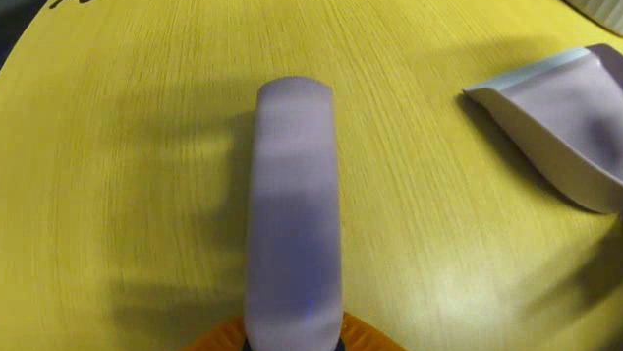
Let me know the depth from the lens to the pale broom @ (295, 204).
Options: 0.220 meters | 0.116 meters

0.116 meters

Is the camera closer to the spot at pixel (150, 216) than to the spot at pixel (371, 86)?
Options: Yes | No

Yes

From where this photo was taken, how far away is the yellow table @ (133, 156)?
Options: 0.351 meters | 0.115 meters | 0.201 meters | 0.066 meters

0.201 meters

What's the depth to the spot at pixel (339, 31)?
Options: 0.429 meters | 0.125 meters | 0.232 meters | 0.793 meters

0.232 meters

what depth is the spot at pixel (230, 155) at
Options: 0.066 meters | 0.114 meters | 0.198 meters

0.198 meters

